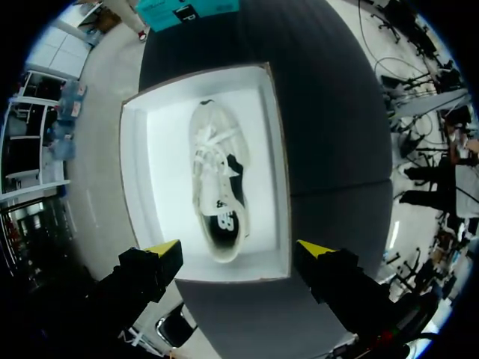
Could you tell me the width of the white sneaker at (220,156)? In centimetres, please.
8.4 cm
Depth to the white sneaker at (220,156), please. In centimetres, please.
24.2 cm
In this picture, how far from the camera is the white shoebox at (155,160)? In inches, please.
13.0 in
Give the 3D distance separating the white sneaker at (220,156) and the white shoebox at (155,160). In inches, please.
7.5 in
